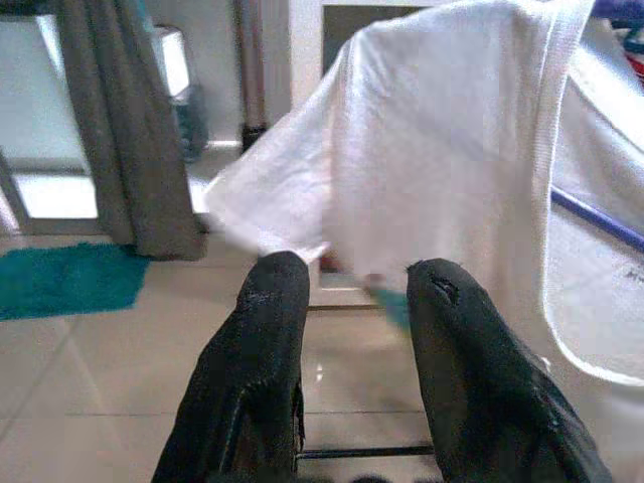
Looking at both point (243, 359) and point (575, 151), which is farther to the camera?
point (575, 151)

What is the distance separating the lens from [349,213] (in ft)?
1.071

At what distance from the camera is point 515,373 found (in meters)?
0.061

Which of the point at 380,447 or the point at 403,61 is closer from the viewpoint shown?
the point at 403,61

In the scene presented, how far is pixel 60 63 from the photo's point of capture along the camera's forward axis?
102.2cm

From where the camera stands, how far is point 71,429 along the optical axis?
0.905 m

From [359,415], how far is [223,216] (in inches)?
29.21

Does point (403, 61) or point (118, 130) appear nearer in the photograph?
point (403, 61)

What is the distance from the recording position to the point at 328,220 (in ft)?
1.114

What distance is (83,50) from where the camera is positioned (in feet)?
3.247

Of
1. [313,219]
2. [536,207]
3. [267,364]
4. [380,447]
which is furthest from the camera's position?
[380,447]

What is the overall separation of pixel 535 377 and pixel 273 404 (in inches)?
1.54

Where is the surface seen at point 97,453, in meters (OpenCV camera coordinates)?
(-0.491, 0.452, 0.866)

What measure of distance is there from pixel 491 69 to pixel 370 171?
104mm

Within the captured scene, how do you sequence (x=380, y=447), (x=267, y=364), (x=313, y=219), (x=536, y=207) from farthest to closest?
(x=380, y=447), (x=313, y=219), (x=536, y=207), (x=267, y=364)

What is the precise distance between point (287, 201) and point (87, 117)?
1008 millimetres

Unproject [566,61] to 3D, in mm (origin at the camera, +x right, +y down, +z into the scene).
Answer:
(122, -92, 207)

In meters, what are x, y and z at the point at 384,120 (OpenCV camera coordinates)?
(0.040, -0.084, 0.282)

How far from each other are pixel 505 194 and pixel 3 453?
3.660 feet

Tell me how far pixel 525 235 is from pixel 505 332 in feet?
0.648

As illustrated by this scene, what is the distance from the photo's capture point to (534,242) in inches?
9.35

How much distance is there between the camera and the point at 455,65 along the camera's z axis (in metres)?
0.243

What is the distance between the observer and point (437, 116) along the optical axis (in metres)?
0.264
